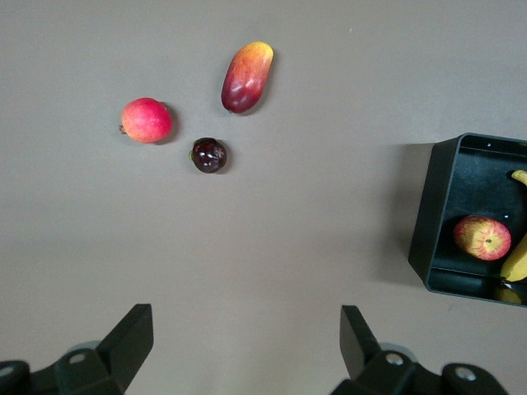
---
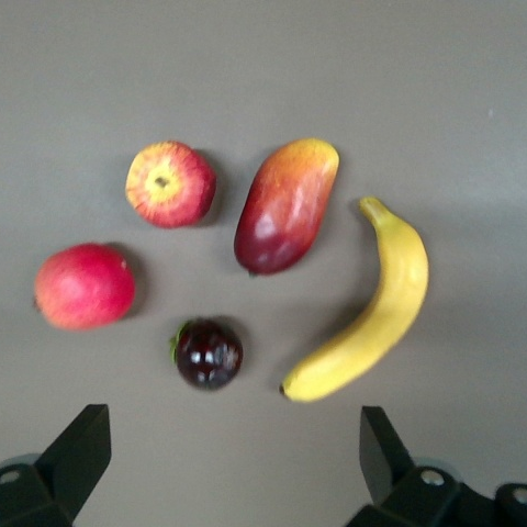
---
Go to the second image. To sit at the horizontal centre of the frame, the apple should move right.
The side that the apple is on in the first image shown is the right.
